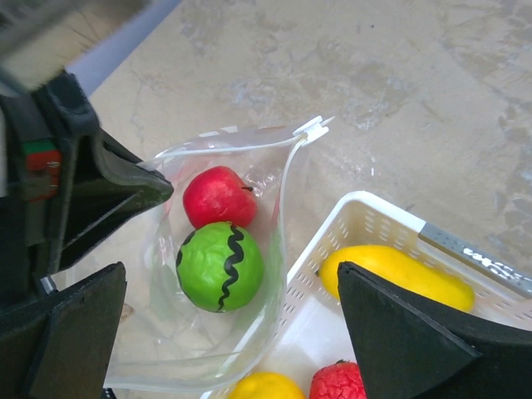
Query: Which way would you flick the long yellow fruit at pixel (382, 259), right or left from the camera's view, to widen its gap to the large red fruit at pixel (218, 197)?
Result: right
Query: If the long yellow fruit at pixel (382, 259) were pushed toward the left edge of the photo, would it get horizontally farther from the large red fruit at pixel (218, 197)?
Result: no
